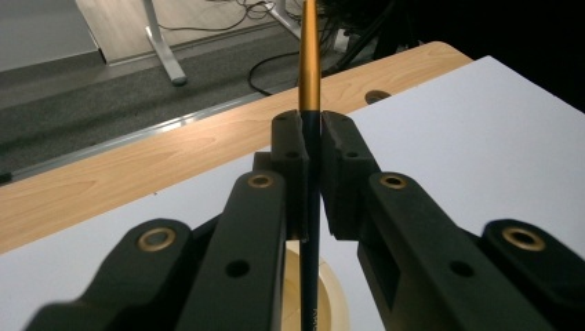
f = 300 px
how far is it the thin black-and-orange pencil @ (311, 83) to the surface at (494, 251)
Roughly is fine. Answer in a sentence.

Going straight from the thin black-and-orange pencil @ (311, 83) to the surface at (494, 251) covers 3 inches.

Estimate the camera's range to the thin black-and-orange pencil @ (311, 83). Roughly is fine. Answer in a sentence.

The z-distance from the camera to the thin black-and-orange pencil @ (311, 83) is 4 inches.

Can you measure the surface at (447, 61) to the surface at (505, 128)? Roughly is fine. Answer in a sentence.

Measured in 3D, the distance from the surface at (447, 61) to the surface at (505, 128) is 8 inches.

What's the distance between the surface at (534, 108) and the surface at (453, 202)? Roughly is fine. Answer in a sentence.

In the real scene, the surface at (534, 108) and the surface at (453, 202) are separated by 10 inches, point to point.

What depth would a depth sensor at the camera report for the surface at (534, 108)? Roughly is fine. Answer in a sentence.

The distance between the lens and the surface at (534, 108) is 18 inches.

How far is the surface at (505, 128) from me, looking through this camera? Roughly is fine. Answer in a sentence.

From the lens, the surface at (505, 128) is about 17 inches away.

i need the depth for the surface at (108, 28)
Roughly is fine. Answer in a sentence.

In camera coordinates, the surface at (108, 28) has a depth of 68 inches.

